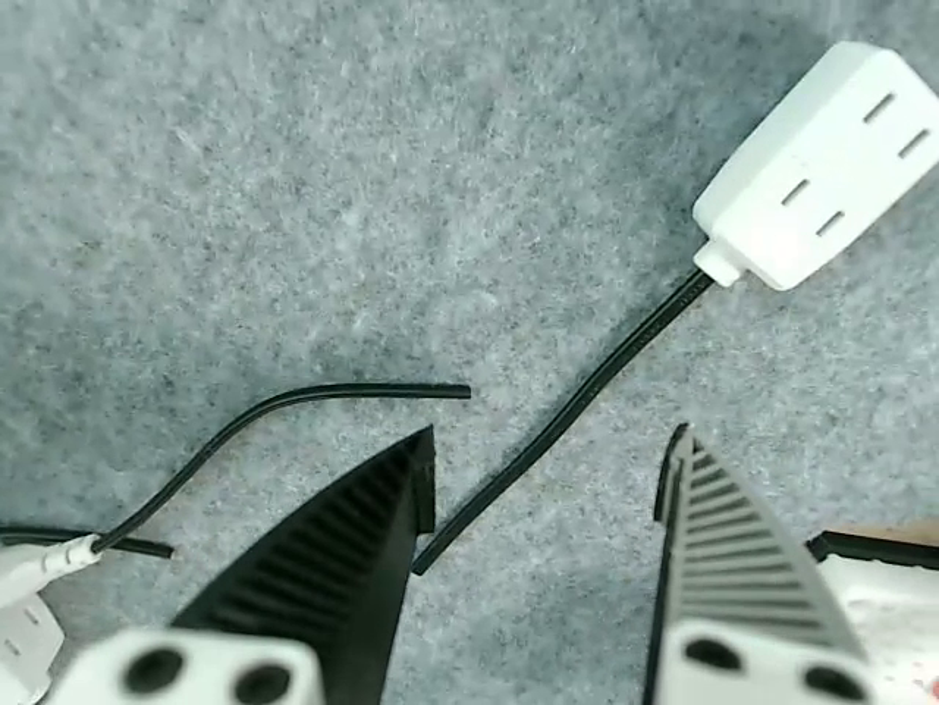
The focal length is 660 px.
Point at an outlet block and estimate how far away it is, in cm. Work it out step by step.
Pixel: (815, 165)
Edge pixels: (761, 123), (866, 228)
Size in the image = sqrt((866 - 761)**2 + (228 - 123)**2) = 148 px
Actual size ~ 3.3 cm
Depth = focal length * actual size / size in the image = 660 * 3.3 / 148 = 14.7 cm
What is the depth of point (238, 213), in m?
0.161
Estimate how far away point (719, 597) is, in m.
0.083
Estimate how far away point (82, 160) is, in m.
0.154
